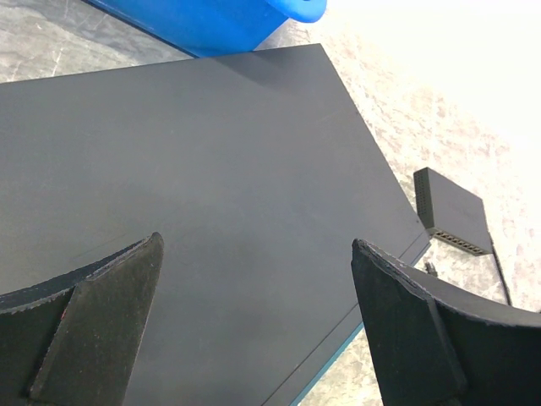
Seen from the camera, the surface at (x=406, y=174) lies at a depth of 511 mm.
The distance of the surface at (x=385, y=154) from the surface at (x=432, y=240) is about 147 mm.
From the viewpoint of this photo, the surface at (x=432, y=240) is 493 mm away.
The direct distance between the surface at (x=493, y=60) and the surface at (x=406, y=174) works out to 327 mm.
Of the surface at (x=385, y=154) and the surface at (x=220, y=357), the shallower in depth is the surface at (x=220, y=357).
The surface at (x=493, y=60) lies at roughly 618 mm from the camera.
